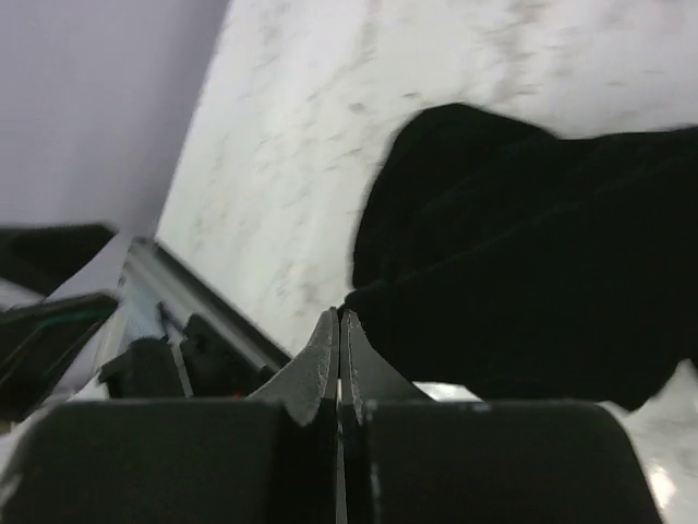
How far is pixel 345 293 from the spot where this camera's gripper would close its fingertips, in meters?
0.302

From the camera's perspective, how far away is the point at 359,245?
42.8cm

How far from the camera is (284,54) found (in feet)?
1.718

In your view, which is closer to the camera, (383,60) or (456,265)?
(456,265)

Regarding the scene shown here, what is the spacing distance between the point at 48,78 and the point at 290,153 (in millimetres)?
321

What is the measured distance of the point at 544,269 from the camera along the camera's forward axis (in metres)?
0.306

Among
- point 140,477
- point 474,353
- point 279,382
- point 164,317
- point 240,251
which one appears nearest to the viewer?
point 140,477

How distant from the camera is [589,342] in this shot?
0.958ft

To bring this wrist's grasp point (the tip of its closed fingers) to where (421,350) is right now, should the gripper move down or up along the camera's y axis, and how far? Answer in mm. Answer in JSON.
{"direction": "down", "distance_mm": 51}

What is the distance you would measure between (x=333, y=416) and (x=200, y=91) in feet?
2.304

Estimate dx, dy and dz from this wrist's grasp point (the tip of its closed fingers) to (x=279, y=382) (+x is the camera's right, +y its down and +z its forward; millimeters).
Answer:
(-12, 4, -62)

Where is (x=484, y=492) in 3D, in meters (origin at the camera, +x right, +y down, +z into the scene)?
(0.010, 0.016, 0.029)

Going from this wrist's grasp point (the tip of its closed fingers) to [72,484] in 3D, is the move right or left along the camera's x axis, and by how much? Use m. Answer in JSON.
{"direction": "left", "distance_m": 0.018}

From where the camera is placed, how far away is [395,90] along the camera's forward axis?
42.7 centimetres

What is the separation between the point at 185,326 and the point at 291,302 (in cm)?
19.8

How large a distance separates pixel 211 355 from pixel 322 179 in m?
0.255

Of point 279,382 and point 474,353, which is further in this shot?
point 474,353

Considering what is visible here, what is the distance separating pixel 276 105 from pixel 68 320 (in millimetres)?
378

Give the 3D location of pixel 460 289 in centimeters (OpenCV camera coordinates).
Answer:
(8.9, 2.1, 33.2)

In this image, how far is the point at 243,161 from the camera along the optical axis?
0.558 m

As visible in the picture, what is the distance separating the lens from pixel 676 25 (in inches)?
11.66

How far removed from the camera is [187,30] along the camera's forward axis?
0.611 metres

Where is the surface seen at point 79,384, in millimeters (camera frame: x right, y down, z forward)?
(-465, 211, 733)

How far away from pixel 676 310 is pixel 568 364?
0.243 feet

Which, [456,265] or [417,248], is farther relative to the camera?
[417,248]

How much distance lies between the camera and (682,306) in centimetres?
26.8

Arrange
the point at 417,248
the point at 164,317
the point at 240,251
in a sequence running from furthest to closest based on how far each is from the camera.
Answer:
1. the point at 164,317
2. the point at 240,251
3. the point at 417,248
